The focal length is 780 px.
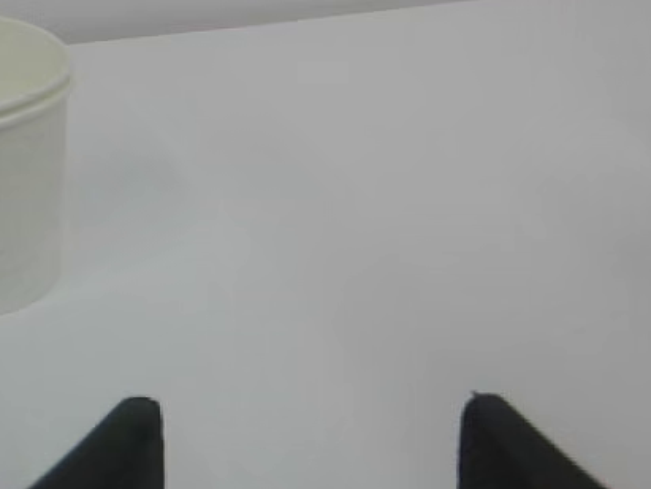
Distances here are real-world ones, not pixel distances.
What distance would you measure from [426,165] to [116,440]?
0.320m

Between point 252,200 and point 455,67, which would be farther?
point 455,67

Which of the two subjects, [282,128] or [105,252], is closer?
[105,252]

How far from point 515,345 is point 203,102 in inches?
8.75

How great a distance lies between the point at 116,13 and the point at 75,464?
44.5 cm

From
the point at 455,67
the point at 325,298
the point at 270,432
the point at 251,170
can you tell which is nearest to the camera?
the point at 270,432

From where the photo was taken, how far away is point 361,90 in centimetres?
45.9

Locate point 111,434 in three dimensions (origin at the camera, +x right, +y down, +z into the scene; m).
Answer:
(-0.028, 0.025, 0.100)

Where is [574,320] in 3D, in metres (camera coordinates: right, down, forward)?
(0.100, 0.031, 0.319)

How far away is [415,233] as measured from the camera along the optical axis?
13.91 inches

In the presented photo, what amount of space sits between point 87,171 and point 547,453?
0.307 m

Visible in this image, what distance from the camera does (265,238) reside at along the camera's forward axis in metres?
0.339

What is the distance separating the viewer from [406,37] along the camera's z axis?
0.527 meters

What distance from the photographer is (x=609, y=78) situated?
1.672 feet

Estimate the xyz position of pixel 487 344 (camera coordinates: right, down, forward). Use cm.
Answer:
(6.2, 3.8, 30.2)

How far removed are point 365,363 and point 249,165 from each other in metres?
0.138

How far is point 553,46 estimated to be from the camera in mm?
539

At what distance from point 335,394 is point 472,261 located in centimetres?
10.3

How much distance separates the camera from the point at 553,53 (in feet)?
1.745

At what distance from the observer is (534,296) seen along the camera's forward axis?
1.076ft

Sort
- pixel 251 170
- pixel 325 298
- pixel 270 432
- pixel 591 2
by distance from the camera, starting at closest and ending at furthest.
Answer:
pixel 270 432
pixel 325 298
pixel 251 170
pixel 591 2

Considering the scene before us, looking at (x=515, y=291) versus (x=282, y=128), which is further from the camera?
(x=282, y=128)

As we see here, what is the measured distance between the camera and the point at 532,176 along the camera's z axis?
1.324ft
